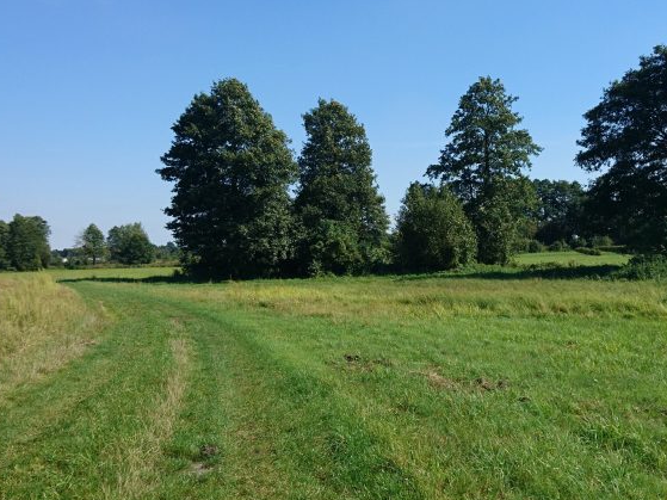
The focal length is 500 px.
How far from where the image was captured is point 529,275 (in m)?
34.8

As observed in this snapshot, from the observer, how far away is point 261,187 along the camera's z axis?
1722 inches

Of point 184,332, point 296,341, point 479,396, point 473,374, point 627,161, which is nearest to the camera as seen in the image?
point 479,396

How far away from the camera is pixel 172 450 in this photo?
616cm

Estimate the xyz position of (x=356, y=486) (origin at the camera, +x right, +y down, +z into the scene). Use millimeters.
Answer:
(241, 2276, 4761)

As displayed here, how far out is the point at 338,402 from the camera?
7.25 m

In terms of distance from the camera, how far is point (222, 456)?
19.3ft

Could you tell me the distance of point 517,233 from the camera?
49.1 meters

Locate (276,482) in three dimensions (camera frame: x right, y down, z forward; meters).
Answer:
(-0.54, 2.33, 5.08)

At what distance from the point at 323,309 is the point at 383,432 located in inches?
531

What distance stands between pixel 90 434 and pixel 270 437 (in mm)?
2344

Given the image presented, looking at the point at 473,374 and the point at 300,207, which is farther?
the point at 300,207

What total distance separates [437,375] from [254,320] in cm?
988

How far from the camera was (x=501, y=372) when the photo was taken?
8351mm

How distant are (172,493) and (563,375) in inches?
242

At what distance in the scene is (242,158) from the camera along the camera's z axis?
4253cm

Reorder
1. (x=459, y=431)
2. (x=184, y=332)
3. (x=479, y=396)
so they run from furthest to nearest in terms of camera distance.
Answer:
1. (x=184, y=332)
2. (x=479, y=396)
3. (x=459, y=431)

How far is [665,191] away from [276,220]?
30020 millimetres

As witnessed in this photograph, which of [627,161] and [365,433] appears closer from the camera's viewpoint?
[365,433]

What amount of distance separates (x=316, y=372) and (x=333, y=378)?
0.59m

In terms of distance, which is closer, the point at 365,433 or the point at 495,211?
the point at 365,433

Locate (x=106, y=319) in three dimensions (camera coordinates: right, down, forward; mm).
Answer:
(-7806, 2490, 19034)

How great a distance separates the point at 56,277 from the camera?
5690 centimetres
